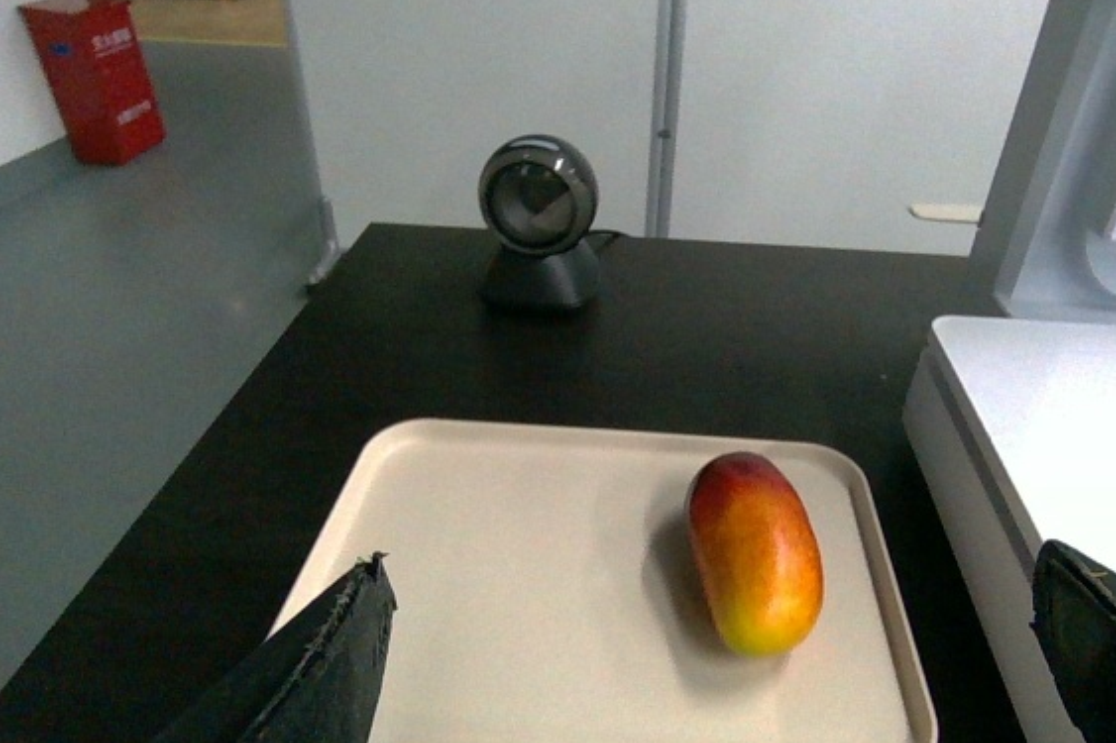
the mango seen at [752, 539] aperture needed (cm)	5.7
